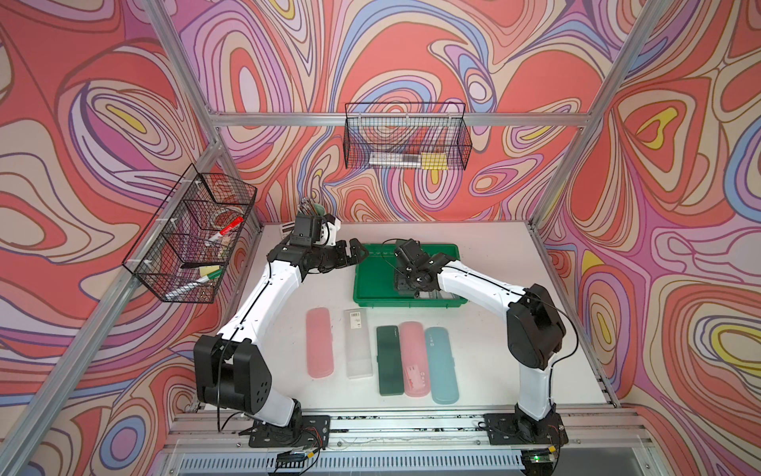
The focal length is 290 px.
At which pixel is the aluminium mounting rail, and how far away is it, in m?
(602, 428), 0.770 m
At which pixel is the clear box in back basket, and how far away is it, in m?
(391, 160), 0.835 m
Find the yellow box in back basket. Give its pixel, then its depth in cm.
(439, 161), 93.8 cm
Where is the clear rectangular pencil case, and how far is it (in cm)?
(357, 331), 91.4 cm
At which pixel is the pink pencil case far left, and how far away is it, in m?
(319, 341), 0.903 m
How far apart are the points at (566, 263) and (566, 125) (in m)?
0.472
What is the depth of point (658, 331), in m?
0.706
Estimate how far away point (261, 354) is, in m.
0.444
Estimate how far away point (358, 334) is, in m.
0.909
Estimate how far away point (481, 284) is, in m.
0.576
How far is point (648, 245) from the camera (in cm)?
72.8
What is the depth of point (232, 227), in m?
0.779
